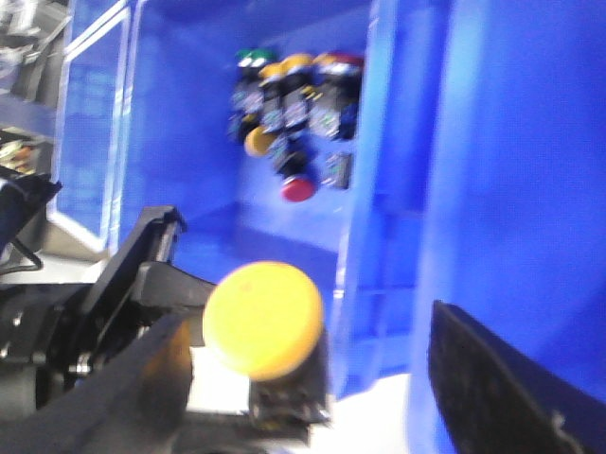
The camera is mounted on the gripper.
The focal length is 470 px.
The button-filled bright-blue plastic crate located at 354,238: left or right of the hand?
I'm going with right.
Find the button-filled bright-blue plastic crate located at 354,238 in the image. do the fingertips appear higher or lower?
In the image, the fingertips appear lower than the button-filled bright-blue plastic crate located at 354,238.
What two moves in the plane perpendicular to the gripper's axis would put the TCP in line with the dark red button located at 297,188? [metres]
The sideways and vertical offset from the gripper's axis to the dark red button located at 297,188 is 0.009 metres to the left and 0.078 metres down.
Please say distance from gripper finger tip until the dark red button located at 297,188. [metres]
Distance is 0.392 metres.
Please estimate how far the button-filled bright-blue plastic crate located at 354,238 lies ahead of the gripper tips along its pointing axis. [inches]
Roughly 4.9 inches.
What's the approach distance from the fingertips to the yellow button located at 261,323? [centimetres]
Approximately 2.4 centimetres.
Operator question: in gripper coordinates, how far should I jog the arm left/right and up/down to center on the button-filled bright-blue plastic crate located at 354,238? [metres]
Move 0.024 metres to the right and 0.025 metres down.
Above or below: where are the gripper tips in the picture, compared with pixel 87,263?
The gripper tips appear below pixel 87,263 in the picture.
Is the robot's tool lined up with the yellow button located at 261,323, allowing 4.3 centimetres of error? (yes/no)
Yes
